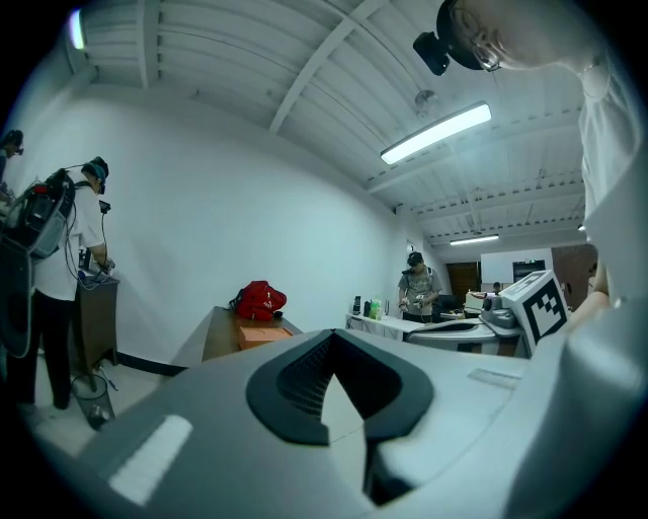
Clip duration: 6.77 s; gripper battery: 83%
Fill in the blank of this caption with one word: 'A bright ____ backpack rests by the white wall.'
Red
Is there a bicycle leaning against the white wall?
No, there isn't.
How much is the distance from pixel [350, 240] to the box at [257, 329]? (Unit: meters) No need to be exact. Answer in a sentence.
The distance is about 1.7 metres.
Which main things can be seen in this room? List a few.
People, a bag, tables, ceiling lights, a bin
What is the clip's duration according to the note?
The clip's duration is 6.77 s.
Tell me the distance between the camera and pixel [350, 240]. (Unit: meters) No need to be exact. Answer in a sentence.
It's roughly 2.1 metres from the lens.
